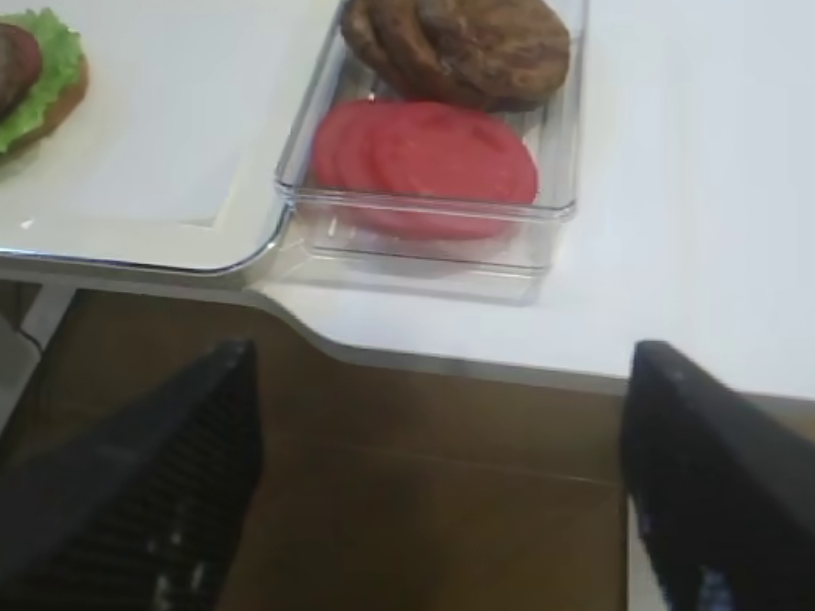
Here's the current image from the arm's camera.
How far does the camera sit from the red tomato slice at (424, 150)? about 36.9 cm
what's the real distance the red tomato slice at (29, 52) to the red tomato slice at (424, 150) about 22.5 cm
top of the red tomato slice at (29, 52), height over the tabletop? about 3.6 cm
